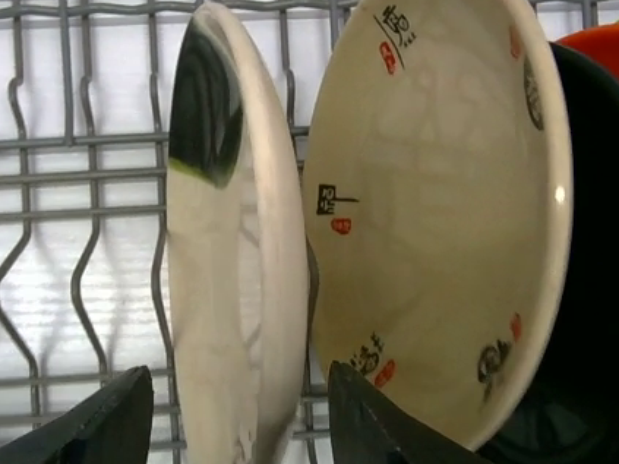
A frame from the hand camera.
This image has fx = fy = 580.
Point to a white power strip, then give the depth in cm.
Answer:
Not in the image
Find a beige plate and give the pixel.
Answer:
[435, 198]
